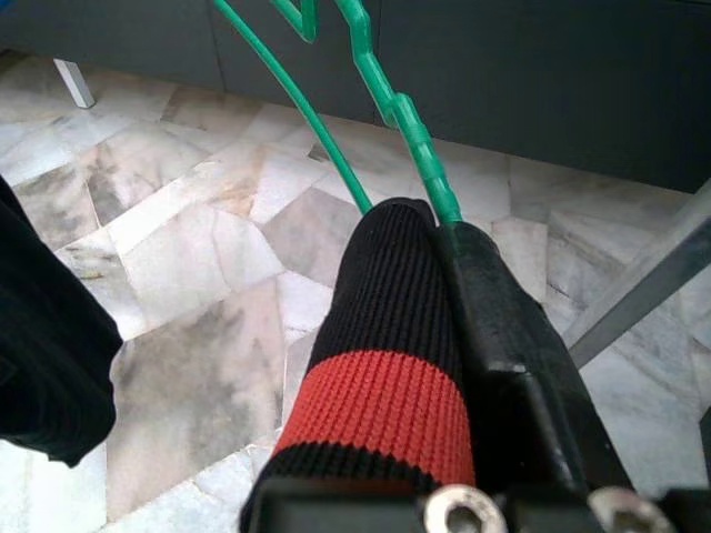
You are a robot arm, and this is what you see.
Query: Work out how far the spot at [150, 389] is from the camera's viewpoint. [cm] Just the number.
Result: 83.7
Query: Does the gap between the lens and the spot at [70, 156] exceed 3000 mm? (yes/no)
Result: no
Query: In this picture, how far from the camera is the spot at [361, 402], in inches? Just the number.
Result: 2.4
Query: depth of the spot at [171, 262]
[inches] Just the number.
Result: 40.4
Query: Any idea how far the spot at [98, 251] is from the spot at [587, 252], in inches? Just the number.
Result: 45.1
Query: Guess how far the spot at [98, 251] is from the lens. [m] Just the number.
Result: 1.039
